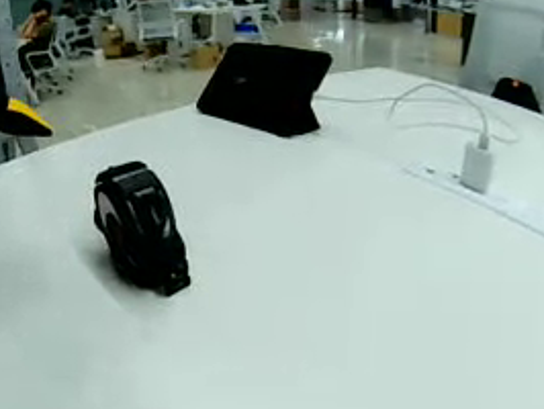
If I'm looking through this camera, how far away is the spot at pixel <91, 95>? In cm, please. 355.7 cm
What's farther from the viewpoint: the spot at pixel <146, 187> or the spot at pixel <485, 135>? the spot at pixel <485, 135>
Which is closest to the camera between the spot at pixel <326, 360> and the spot at pixel <156, 305>? the spot at pixel <326, 360>
